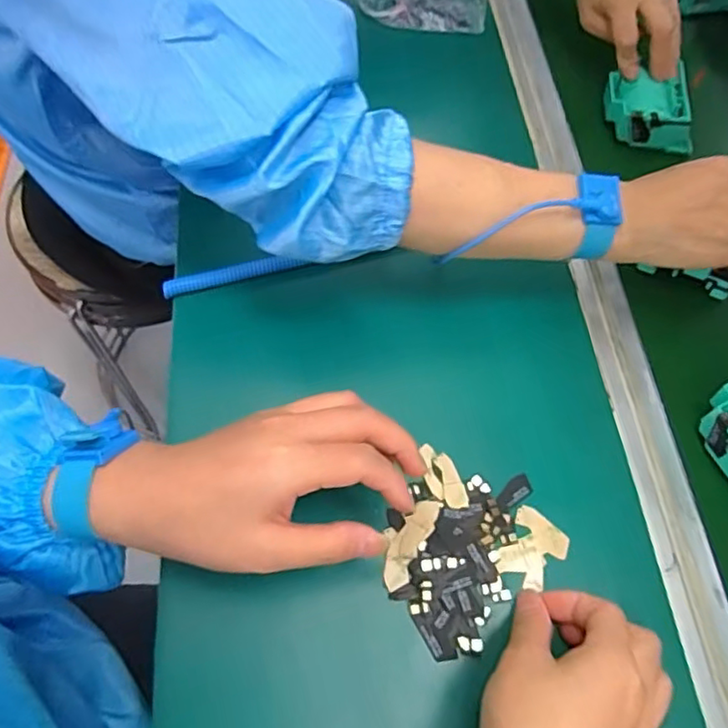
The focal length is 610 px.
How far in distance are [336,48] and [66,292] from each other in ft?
1.819

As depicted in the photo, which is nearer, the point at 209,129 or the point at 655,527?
the point at 209,129

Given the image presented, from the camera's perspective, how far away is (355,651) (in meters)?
0.381

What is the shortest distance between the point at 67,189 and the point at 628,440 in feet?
1.676

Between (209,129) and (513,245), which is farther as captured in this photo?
(513,245)

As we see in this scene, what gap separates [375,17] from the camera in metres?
0.601

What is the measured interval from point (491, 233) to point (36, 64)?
0.333 meters

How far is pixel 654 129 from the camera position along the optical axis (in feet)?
1.691

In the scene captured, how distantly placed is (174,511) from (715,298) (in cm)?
42.2

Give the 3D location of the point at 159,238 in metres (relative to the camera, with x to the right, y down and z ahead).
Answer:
(-0.192, -0.118, 0.586)

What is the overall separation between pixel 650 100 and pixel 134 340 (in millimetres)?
1052

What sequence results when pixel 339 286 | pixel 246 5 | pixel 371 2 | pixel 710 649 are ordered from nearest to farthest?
1. pixel 246 5
2. pixel 710 649
3. pixel 339 286
4. pixel 371 2

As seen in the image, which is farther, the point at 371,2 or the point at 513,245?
the point at 371,2

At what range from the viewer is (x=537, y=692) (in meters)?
0.276

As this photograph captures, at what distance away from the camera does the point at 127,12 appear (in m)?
0.312

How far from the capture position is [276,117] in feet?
1.039

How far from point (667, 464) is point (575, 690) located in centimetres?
18.7

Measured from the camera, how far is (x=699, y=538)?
1.245 feet

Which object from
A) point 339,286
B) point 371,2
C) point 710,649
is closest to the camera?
point 710,649

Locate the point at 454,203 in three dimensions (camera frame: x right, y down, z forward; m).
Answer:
(0.053, -0.093, 0.352)

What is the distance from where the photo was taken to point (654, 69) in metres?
0.525

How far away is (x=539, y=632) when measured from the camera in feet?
1.038

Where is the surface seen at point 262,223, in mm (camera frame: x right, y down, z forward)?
(-64, -88, 389)
